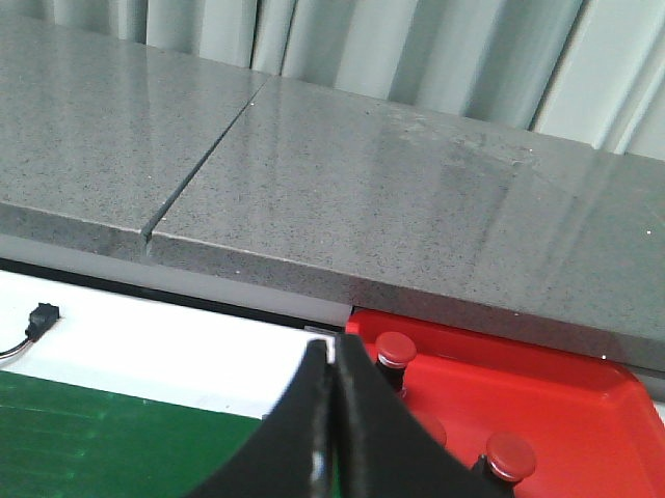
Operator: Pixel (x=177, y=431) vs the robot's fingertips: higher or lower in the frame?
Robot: In the frame, pixel (x=177, y=431) appears lower than the robot's fingertips.
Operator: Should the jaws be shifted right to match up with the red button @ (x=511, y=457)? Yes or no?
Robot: Yes.
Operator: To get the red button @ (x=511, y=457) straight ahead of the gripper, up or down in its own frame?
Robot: It's down.
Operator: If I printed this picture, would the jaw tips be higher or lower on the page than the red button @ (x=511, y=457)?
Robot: The jaw tips are higher in the picture.
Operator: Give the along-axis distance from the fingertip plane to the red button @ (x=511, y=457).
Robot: Looks like 8.4 in.
